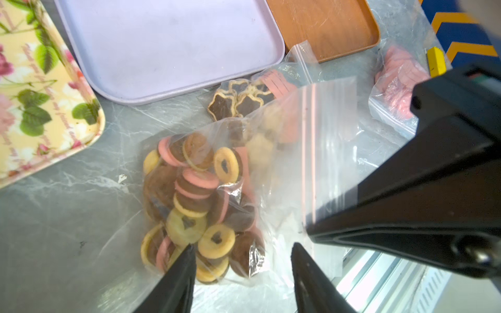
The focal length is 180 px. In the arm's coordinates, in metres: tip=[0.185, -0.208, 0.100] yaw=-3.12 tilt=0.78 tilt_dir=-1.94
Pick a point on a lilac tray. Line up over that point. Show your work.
Lilac tray: pixel (154, 49)
Spot straight below the gripper: (215, 229)
Gap right in the image ≈ -0.071 m
Gap up in the image ≈ 0.170 m
Image right, in the arm's axes = (cos(yaw), sin(yaw)) = (cos(-3.12), sin(-3.12)) = (-1.000, -0.022)
Image up, in the arm's axes = (-sin(yaw), cos(yaw)) = (0.022, -1.000)
Move = gap right × image right + gap up × image up = -0.071 × (-1.000, -0.022) + 0.170 × (0.022, -1.000) = (0.075, -0.168) m
Target = tip + move = (0.185, -0.208) + (0.075, -0.168) = (0.260, -0.376) m
Distance to move = √(0.075² + (-0.168)²) = 0.184 m
Lined up before the move (within 0.02 m)? 0.184 ≥ 0.02, so no
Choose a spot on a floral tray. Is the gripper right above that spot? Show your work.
Floral tray: pixel (51, 111)
Spot straight below the gripper: (215, 229)
Gap right in the image ≈ -0.140 m
Gap up in the image ≈ 0.093 m
Image right, in the arm's axes = (cos(yaw), sin(yaw)) = (cos(-3.12), sin(-3.12)) = (-1.000, -0.022)
Image up, in the arm's axes = (-sin(yaw), cos(yaw)) = (0.022, -1.000)
Move = gap right × image right + gap up × image up = -0.140 × (-1.000, -0.022) + 0.093 × (0.022, -1.000) = (0.142, -0.090) m
Target = tip + move = (0.185, -0.208) + (0.142, -0.090) = (0.327, -0.298) m
Distance to move = √(0.142² + (-0.090)²) = 0.168 m
Lined up (within 0.02 m)? 0.168 ≥ 0.02, so no
